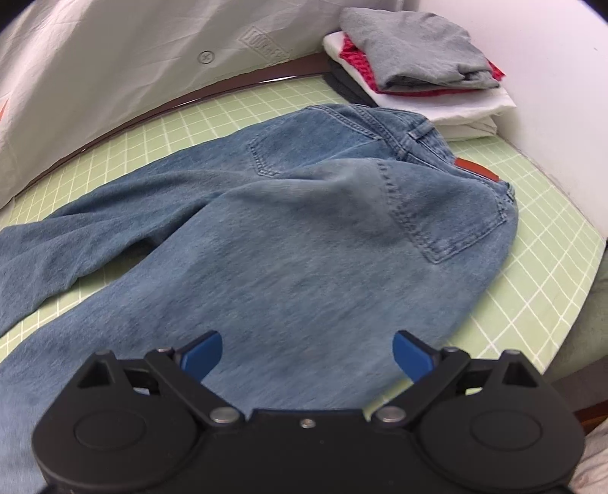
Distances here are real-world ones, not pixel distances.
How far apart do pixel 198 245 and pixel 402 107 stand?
1.102 feet

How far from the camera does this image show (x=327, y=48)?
1.479 feet

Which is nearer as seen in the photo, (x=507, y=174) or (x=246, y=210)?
(x=246, y=210)

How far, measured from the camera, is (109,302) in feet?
0.606

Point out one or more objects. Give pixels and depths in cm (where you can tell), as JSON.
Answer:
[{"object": "faded blue denim jeans", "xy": [304, 243], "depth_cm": 21.6}, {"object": "pale grey sheet", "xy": [114, 57]}]

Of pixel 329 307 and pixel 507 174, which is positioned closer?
pixel 329 307

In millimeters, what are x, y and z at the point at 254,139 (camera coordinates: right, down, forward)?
(-75, -166, 343)

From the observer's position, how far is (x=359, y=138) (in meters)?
0.319

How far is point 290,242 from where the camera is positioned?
21.4 cm

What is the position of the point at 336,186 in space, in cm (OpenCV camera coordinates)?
(2.0, -6.0, 20.8)

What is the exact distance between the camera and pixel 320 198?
0.209 m

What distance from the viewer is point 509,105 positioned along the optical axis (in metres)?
0.342

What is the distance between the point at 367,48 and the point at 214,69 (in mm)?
276

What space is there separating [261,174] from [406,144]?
0.592 feet

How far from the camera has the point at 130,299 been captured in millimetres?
186

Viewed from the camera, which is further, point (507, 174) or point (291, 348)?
point (507, 174)

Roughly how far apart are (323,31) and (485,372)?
0.626m

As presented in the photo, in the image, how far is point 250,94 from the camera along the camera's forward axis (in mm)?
484
